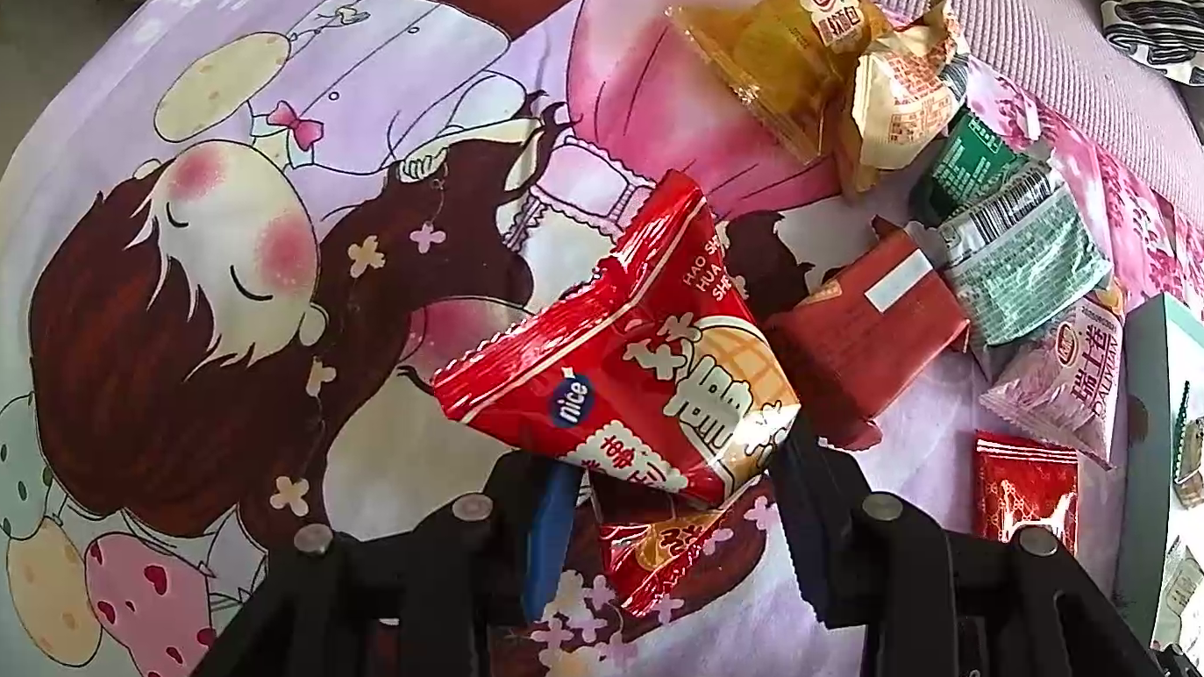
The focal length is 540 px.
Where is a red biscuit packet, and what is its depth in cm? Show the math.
Pixel: (637, 368)
Endpoints: (564, 292), (737, 492)
Size in pixels = √((737 − 564)² + (492 − 292)²) = 264 px
Real size ≈ 4.7 cm
Depth = focal length × real size / size in pixels = 540 × 4.7 / 264 = 9.6 cm
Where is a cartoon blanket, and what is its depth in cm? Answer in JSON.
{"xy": [233, 192], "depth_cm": 14.0}
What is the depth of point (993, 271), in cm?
16.4
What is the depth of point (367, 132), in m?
0.163
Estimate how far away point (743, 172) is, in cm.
19.8
